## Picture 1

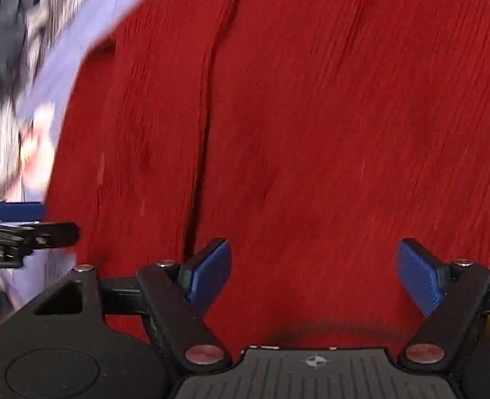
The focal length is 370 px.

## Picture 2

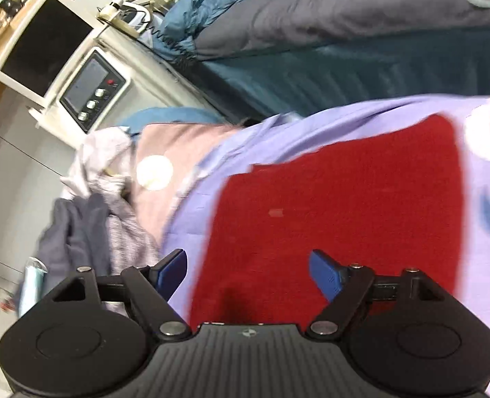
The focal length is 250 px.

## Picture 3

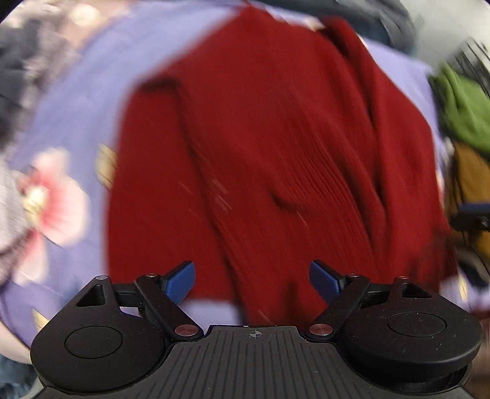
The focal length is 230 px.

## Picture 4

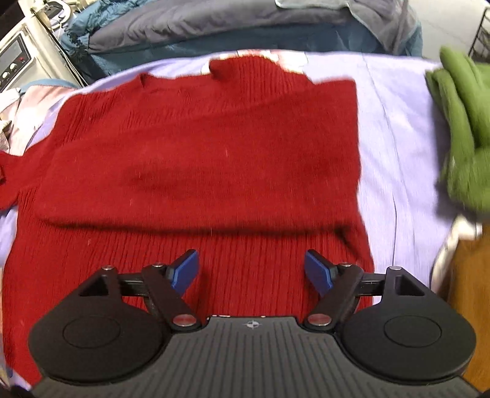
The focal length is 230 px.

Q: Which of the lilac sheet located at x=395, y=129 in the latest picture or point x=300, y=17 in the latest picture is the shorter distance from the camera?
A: the lilac sheet located at x=395, y=129 in the latest picture
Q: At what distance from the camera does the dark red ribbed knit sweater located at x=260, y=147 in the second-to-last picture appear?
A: 9.5 in
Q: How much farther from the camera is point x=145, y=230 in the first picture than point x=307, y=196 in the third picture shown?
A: 3.7 in
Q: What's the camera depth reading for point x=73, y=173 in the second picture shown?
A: 21.6 in
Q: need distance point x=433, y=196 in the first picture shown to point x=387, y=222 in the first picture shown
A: 1.4 in
